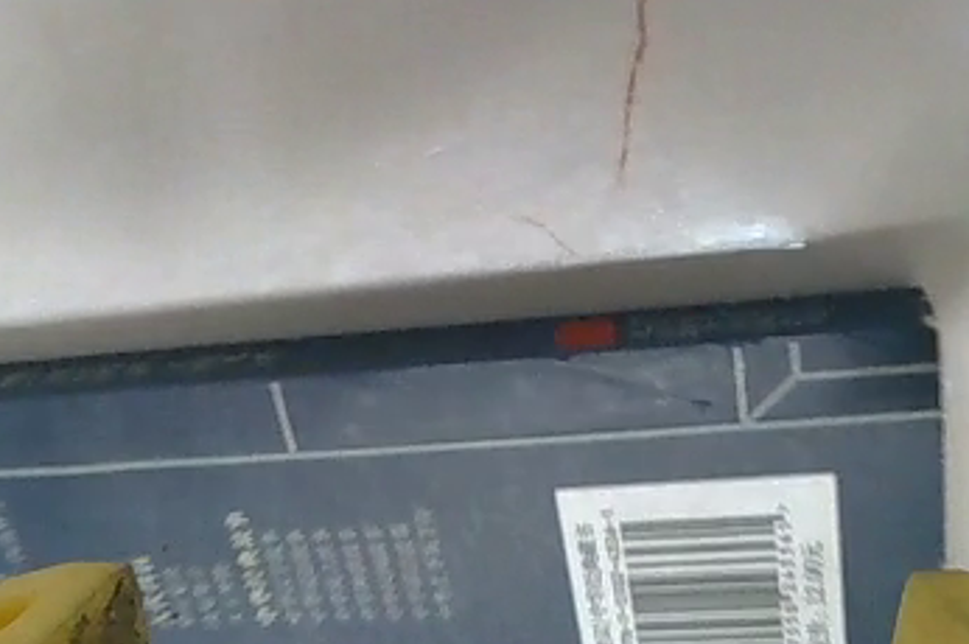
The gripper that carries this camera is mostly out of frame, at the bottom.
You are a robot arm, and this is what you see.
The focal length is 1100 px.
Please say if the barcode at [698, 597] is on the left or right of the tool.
right
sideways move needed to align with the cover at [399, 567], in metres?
0.014 metres to the left
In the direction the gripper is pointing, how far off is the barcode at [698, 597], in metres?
0.024 metres
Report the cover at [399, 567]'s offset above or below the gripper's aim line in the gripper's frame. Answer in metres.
0.021 metres down
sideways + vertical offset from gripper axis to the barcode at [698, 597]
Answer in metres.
0.021 metres to the right; 0.022 metres down
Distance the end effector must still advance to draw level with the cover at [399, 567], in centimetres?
2.9 centimetres
